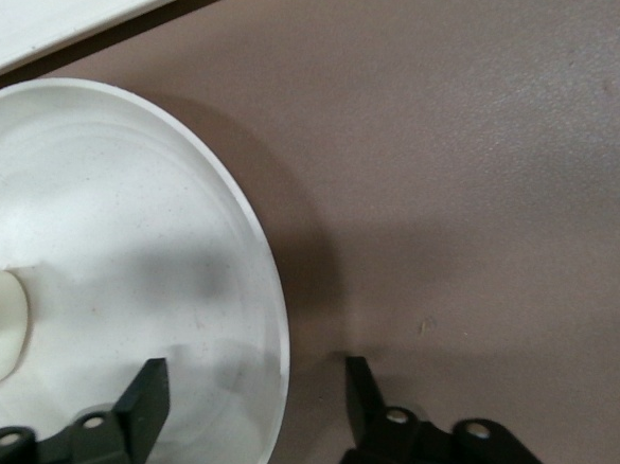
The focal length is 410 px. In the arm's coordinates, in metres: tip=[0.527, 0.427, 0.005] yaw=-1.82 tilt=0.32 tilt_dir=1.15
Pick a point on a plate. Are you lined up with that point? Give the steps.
Plate: pixel (80, 190)
Going straight down, the gripper lands at: (256, 373)
Error right in the image ≈ -0.084 m
Error up in the image ≈ 0.076 m
Image right, in the arm's axes = (cos(yaw), sin(yaw)) = (cos(-1.82), sin(-1.82)) = (-0.247, -0.969)
Image up, in the arm's axes = (-sin(yaw), cos(yaw)) = (0.969, -0.247)
Move = error right * image right + error up * image up = -0.084 * (-0.247, -0.969) + 0.076 * (0.969, -0.247) = (0.094, 0.063) m
Goal = tip + move = (0.527, 0.427) + (0.094, 0.063) = (0.621, 0.490) m
Distance to move = sqrt(0.094^2 + 0.063^2) = 0.113 m
Lined up (within 0.02 m)? 0.113 >= 0.02, so no
